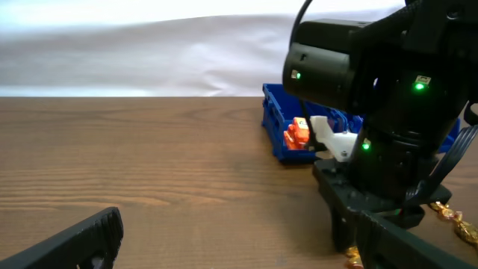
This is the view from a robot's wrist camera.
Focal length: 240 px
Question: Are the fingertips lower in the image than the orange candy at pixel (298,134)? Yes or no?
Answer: Yes.

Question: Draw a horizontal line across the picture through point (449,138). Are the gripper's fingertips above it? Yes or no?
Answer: No.

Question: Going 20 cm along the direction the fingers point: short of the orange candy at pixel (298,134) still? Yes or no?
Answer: yes

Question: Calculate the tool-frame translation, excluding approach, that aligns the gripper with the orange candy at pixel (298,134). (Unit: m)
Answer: Go 0.087 m right and 0.102 m down.

